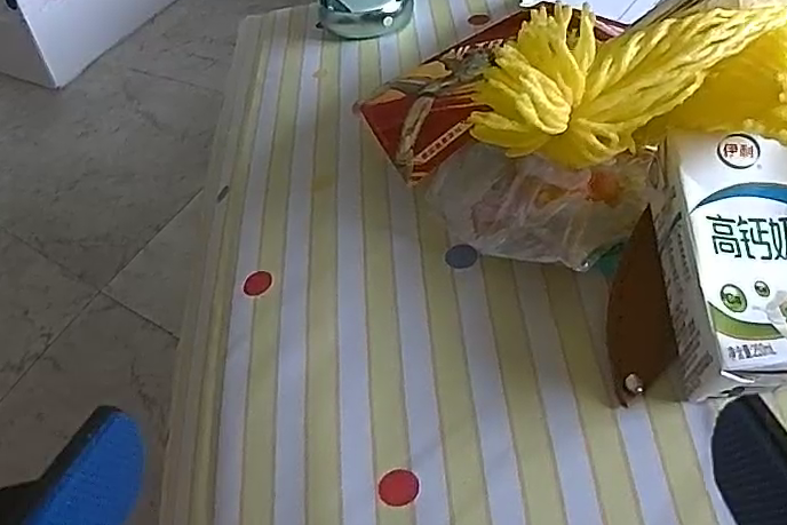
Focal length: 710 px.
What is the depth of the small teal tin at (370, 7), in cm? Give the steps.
Actual span ~ 6.4 cm
Edge pixels: (318, 7), (412, 7)
Span in pixels = 412 - 318 = 94 px
Distance = focal length * actual span / span in pixels = 710 * 6.4 / 94 = 48.3 cm
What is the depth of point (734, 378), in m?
0.219
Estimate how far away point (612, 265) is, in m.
0.302
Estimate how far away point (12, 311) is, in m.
0.903
